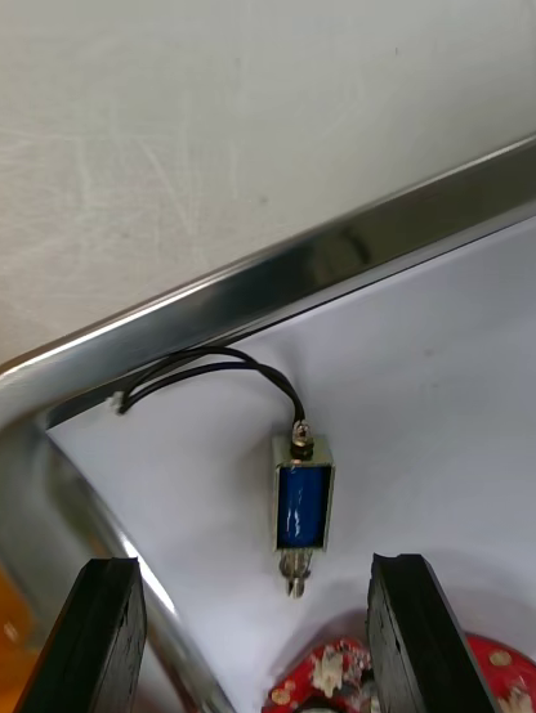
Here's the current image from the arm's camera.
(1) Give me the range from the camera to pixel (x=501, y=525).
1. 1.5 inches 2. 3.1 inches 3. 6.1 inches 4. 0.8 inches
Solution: 3.
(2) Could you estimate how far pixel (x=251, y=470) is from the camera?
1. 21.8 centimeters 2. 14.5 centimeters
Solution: 2.
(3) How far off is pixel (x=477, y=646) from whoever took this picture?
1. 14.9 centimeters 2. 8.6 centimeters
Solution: 1.
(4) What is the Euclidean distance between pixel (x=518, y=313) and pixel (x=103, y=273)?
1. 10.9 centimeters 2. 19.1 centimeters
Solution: 1.
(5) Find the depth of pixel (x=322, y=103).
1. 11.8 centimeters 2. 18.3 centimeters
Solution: 1.
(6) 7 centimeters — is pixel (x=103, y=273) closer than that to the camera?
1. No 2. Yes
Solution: 1.
